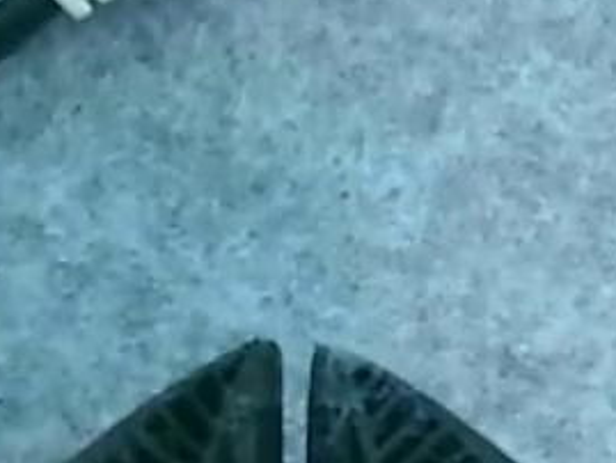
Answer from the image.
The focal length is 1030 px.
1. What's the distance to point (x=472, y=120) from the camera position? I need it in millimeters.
I'd say 133 mm.
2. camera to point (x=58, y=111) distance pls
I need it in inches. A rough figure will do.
It's 5 in away.
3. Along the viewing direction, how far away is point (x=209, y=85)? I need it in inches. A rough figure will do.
Somewhere near 5 in.
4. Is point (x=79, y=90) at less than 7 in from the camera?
yes
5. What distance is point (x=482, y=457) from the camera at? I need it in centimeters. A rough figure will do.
It's 11 cm away.
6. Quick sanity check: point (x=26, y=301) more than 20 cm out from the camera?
no
